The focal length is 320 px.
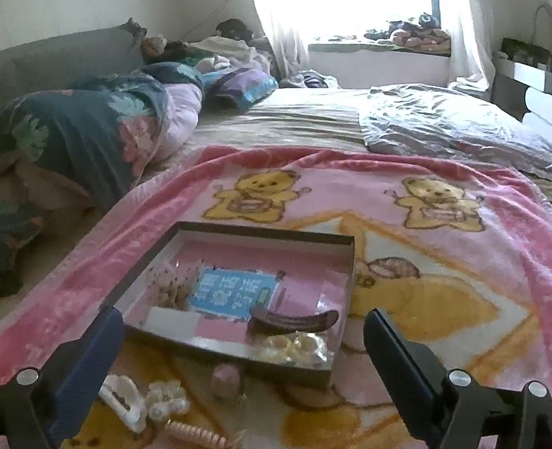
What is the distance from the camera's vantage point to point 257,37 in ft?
8.153

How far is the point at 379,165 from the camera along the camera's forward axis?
708 millimetres

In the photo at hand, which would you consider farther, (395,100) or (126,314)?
(395,100)

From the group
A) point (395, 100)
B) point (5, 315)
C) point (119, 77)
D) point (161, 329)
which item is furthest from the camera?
point (395, 100)

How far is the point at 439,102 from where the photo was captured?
129.8 centimetres

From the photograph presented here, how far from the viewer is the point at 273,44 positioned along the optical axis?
95.36 inches

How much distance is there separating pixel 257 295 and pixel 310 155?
45.4cm

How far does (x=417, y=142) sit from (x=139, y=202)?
0.737 m

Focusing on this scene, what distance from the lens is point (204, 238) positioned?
0.531 m

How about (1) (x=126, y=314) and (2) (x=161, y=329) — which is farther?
(1) (x=126, y=314)

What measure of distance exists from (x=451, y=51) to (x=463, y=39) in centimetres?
18.1

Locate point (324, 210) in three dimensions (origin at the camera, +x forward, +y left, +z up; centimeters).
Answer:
(59.2, -9.2, 2.7)

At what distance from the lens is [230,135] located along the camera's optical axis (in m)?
1.069

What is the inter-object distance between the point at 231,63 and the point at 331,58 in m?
1.021

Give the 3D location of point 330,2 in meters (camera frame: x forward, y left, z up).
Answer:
(2.425, -0.571, 2.080)

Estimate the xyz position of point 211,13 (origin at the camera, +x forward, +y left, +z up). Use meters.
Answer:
(2.429, 0.549, 1.970)

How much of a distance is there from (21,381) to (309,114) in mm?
1274

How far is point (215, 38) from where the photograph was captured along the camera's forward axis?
7.281 ft

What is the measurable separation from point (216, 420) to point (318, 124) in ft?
3.321

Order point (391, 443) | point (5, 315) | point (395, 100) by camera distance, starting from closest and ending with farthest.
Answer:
point (391, 443) < point (5, 315) < point (395, 100)

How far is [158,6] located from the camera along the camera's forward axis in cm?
214.4

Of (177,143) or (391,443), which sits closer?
(391,443)

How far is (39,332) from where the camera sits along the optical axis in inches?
14.36
